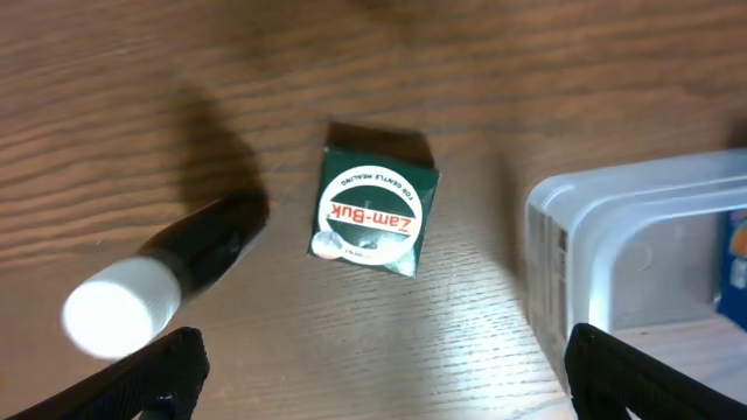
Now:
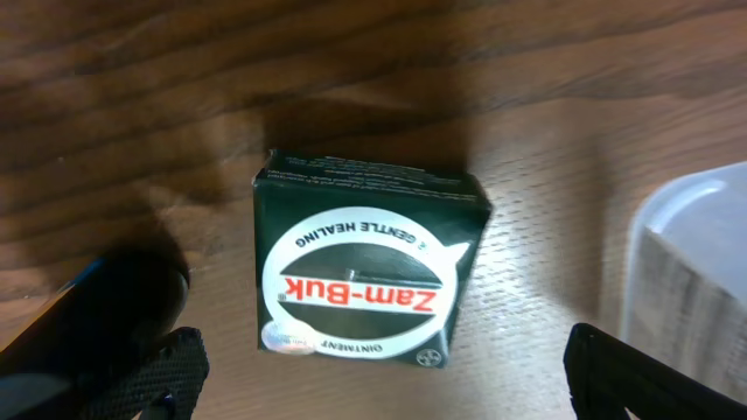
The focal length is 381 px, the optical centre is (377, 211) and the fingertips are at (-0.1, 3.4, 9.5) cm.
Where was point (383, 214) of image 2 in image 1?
[387, 171]
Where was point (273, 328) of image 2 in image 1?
[319, 236]
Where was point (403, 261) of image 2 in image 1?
[395, 198]
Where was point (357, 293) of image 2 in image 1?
[369, 216]
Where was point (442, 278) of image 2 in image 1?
[415, 211]
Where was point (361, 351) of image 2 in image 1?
[366, 258]
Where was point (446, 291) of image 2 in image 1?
[416, 220]
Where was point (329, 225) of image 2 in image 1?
[359, 174]
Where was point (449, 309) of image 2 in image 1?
[418, 233]
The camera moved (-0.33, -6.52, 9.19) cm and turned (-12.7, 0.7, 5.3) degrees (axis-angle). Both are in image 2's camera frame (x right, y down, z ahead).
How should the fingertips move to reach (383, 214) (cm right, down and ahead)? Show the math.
Same point in image 1: (387, 171)
Lens distortion: small
Without the rotation = (387, 171) rotated by (12.7, -0.7, -5.3) degrees = (375, 82)
Shift in y = 82 - 214 = -132 px
Pixels from centre = 82 - 211 = -129 px
Depth = (focal length × move down - pixels from centre × move ahead) / shift = (381 × (-6.52) - (-129) × 9.19) / (-132) = (-2484.12 - (-1185.51)) / (-132) = -1298.61 / (-132) = 9.8 cm
Right of the camera = (x - centre x) × depth / focal length = (383 - 377) × 9.8 / 381 = 0.2 cm
Down from the camera = (y - centre y) × depth / focal length = (214 - 211) × 9.8 / 381 = 0.1 cm
Offset = (right, down, depth) - fingertips = (0.2, 0.1, 9.8) - (-0.1, 3.4, 9.5) = (0.3, -3.3, 0.3) cm
Between the fingers? no
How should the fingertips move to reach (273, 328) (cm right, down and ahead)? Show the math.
Same point in image 1: (319, 236)
Lens distortion: small
Without the rotation = (319, 236) rotated by (12.7, -0.7, -5.3) degrees = (312, 157)
Shift in y = 157 - 328 = -171 px
Pixels from centre = 157 - 211 = -54 px
Depth = (focal length × move down - pixels from centre × move ahead) / shift = (381 × (-6.52) - (-54) × 9.19) / (-171) = (-2484.12 - (-496.26)) / (-171) = -1987.86 / (-171) = 11.6 cm
Right of the camera = (x - centre x) × depth / focal length = (273 - 377) × 11.6 / 381 = -3.2 cm
Down from the camera = (y - centre y) × depth / focal length = (328 - 211) × 11.6 / 381 = 3.6 cm
Offset = (right, down, depth) - fingertips = (-3.2, 3.6, 11.6) - (-0.1, 3.4, 9.5) = (-3.1, 0.2, 2.1) cm
Between the fingers? no
